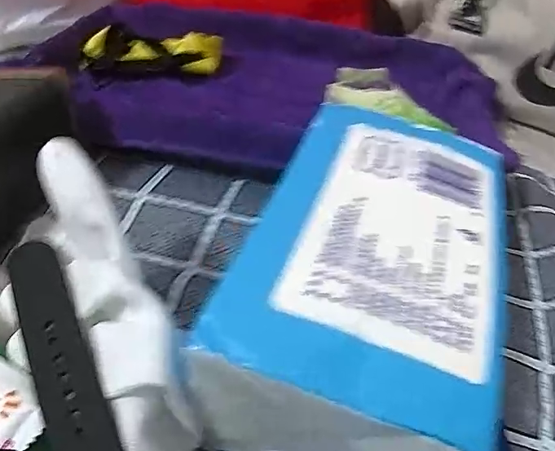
Behind the black strap at (89, 440), at a greater camera distance, sits point (280, 10), by 30.8 centimetres.
The depth of the blue tissue pack at (366, 318) is 13.6 centimetres.
Seen from the camera, point (456, 381) lies at a depth of 12.4 centimetres.
Between point (318, 35) and point (190, 141), the lens is nearest to point (190, 141).
Ranking point (541, 253) and point (186, 24) by depth, the farther comes out as point (186, 24).
Measured from the camera, point (354, 306) is 13.8 centimetres away.
The real-world distance between the blue tissue pack at (366, 318) and the black strap at (89, 440) is approximately 8.4 centimetres.
The Euclidean distance from point (318, 35) to point (354, 306) measures 33.7 centimetres.
